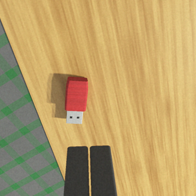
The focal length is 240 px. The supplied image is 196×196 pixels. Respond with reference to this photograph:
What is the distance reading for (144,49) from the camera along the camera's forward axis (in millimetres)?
172

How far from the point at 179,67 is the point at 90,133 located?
85 mm

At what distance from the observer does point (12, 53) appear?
162 mm

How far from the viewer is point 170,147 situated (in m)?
0.22

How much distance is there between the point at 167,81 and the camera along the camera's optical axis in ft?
0.61

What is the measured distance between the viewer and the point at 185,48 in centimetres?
17.6

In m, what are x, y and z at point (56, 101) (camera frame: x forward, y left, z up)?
(0.182, 0.031, -0.003)

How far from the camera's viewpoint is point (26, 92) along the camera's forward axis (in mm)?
176

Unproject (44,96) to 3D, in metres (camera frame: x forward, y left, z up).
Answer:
(0.179, 0.040, 0.001)

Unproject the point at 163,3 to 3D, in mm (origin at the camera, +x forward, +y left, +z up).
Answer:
(160, -43, 61)

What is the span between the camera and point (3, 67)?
0.17 meters

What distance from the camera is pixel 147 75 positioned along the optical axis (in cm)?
18.2

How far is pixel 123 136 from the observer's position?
204mm
